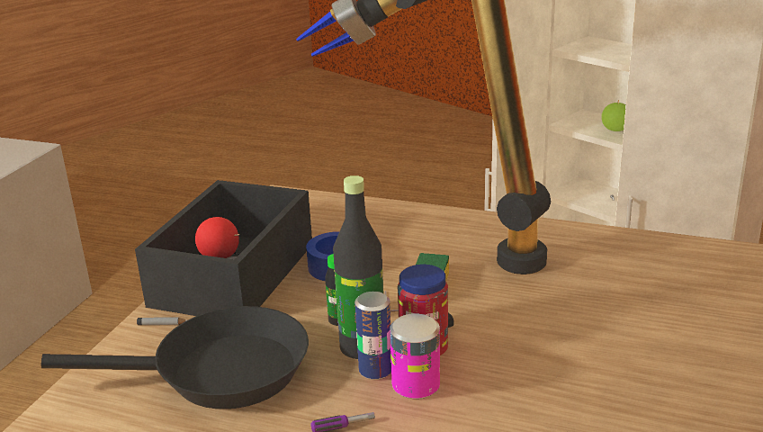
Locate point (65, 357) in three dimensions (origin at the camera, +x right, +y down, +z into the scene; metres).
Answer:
(-0.481, 0.215, 1.345)

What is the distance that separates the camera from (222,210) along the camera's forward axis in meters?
1.80

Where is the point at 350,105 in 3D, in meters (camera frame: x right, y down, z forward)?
(-0.167, -0.594, 4.764)

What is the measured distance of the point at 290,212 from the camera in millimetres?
1660

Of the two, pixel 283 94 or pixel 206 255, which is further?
pixel 283 94

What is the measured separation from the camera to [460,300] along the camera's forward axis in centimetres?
157.7

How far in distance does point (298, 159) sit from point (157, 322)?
8.622ft

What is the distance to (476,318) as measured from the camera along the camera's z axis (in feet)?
5.00

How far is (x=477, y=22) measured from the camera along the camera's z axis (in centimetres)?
151.3

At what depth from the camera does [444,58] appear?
4.63m

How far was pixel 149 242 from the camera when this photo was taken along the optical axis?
5.117ft

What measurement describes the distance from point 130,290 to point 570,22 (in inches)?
68.92

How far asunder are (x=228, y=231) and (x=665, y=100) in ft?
3.71

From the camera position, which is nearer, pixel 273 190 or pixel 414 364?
pixel 414 364

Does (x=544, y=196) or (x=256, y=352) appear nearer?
(x=256, y=352)

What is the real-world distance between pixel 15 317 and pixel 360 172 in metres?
1.68

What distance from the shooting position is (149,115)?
4.70 metres

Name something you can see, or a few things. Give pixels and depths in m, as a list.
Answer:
- bottle (354, 263): 1.349 m
